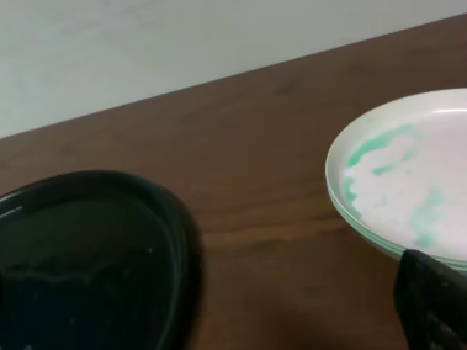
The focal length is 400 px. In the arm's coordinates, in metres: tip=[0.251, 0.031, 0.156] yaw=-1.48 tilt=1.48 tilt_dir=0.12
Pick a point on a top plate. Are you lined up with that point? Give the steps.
Top plate: pixel (458, 164)
Going straight down, the gripper lands: below the picture
Gap right in the picture ≈ 0.160 m
Gap up in the picture ≈ 0.190 m
Picture right, in the arm's axes = (cos(yaw), sin(yaw)) = (cos(-1.48), sin(-1.48)) = (0.091, -0.996)
Picture up, in the arm's axes = (-sin(yaw), cos(yaw)) = (0.996, 0.091)
Move = gap right · picture right + gap up · picture up = 0.160 · (0.091, -0.996) + 0.190 · (0.996, 0.091) = (0.204, -0.142) m
New position = tip + move = (0.251, 0.031) + (0.204, -0.142) = (0.455, -0.111) m
Distance to move = √(0.204² + (-0.142)²) = 0.249 m
Lined up (within 0.02 m)? 0.249 ≥ 0.02, so no
